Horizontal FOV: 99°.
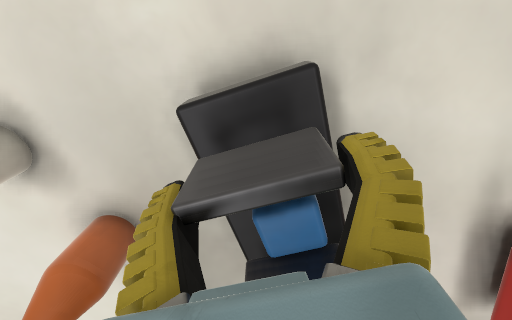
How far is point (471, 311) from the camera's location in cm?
38.1

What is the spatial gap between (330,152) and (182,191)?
79 millimetres

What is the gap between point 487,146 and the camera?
24.2cm

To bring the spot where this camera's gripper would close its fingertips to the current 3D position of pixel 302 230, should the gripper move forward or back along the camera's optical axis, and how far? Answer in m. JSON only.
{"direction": "forward", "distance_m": 0.028}

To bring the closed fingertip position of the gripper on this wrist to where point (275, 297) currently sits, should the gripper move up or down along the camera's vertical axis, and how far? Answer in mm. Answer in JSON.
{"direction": "down", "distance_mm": 17}

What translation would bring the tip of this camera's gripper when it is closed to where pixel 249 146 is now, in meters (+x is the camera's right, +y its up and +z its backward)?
(-0.009, 0.020, -0.005)

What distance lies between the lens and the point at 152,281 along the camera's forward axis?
7.3cm

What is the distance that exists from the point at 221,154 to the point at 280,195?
0.061 m

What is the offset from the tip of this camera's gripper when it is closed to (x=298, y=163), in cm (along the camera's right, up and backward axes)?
(1.6, 1.0, 3.4)

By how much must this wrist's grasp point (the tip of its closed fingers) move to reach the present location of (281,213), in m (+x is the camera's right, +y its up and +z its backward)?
(0.014, -0.028, -0.022)

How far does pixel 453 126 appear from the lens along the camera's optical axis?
0.762 feet

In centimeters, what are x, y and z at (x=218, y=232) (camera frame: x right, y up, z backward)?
(-5.3, -10.2, -30.7)

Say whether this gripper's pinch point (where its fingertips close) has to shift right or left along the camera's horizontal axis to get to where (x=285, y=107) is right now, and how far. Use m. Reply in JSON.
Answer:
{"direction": "right", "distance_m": 0.019}

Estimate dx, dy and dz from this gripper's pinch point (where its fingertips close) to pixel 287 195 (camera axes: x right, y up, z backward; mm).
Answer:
(10, -5, 38)

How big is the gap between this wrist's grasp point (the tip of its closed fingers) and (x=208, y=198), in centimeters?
4.5

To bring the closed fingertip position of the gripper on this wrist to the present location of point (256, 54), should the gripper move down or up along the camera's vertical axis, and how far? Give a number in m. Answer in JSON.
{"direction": "up", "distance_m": 0.110}

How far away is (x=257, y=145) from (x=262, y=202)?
4.8cm

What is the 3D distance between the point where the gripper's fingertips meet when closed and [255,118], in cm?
5.9

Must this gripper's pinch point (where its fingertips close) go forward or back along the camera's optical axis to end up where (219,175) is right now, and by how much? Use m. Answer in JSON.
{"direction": "back", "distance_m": 0.019}

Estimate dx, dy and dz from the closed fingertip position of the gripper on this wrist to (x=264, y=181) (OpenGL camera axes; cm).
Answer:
(-0.1, 0.1, 3.8)
